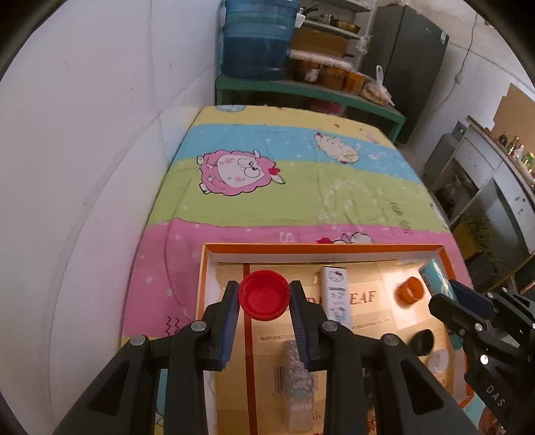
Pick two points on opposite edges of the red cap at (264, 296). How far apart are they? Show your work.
Real size ≈ 3.1 cm
Endpoints: (264, 270), (264, 321)
Apparent size = 321 − 270 = 51 px
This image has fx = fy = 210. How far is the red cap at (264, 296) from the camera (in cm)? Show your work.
Distance = focal length × real size / apparent size = 210 × 3.1 / 51 = 12.8 cm
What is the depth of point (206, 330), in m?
0.077
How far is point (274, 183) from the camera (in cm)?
27.2
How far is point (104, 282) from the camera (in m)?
0.137
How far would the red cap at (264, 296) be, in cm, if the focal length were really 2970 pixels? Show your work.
Distance = focal length × real size / apparent size = 2970 × 3.1 / 51 = 180.5 cm
